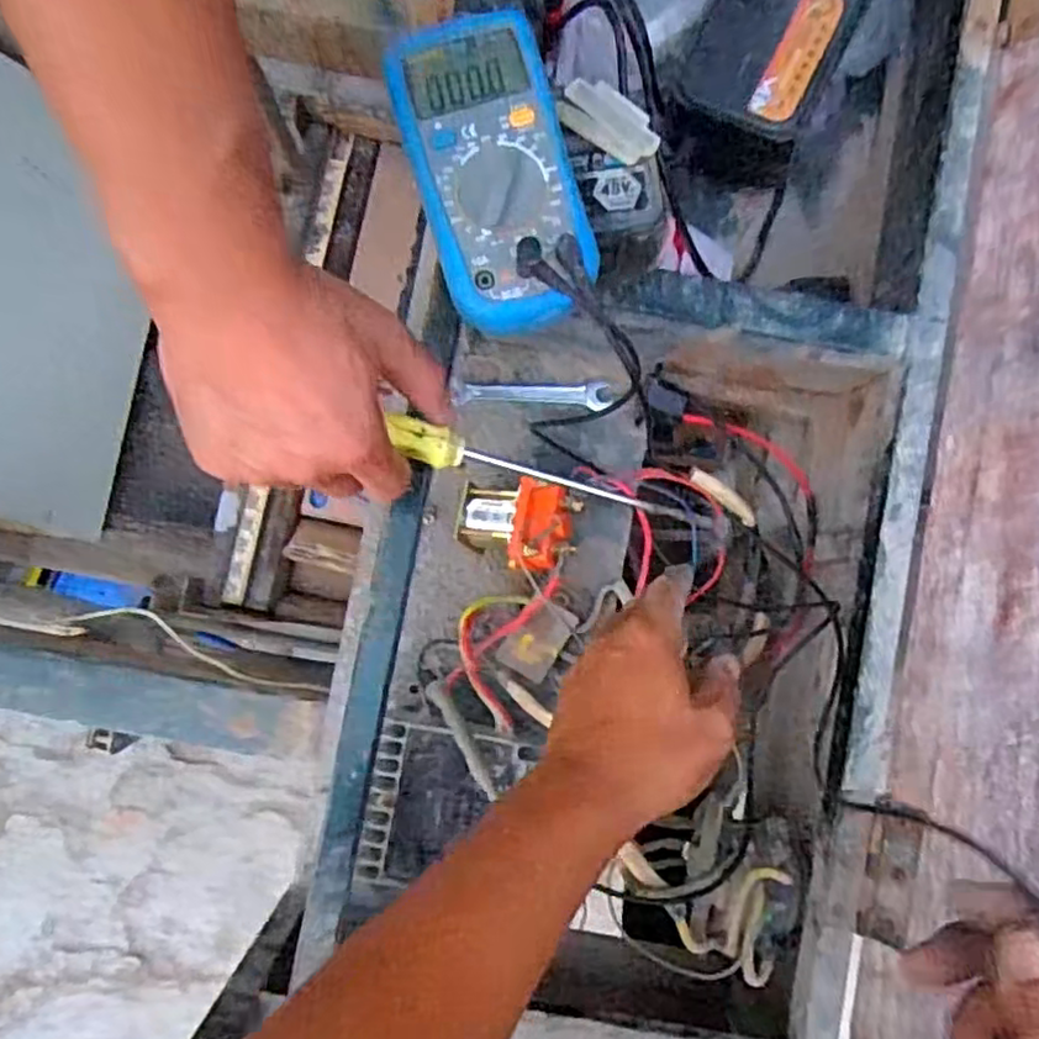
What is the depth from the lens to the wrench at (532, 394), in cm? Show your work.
Opposite edges: (452, 396), (613, 396)
Physical size parallel to the image plane ≈ 11.7 cm
Size in pixels = 613 - 452 = 161 px
Focal length ≈ 800 px
Distance from the camera = focal length * physical size / size in pixels = 800 * 11.7 / 161 = 58.1 cm
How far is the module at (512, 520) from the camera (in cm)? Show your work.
Opposite edges: (461, 504), (571, 538)
Physical size parallel to the image plane ≈ 7.9 cm
Size in pixels = sqrt((571 - 461)^2 + (538 - 504)^2) = 115 px
Distance from the camera = focal length * physical size / size in pixels = 800 * 7.9 / 115 = 55.0 cm
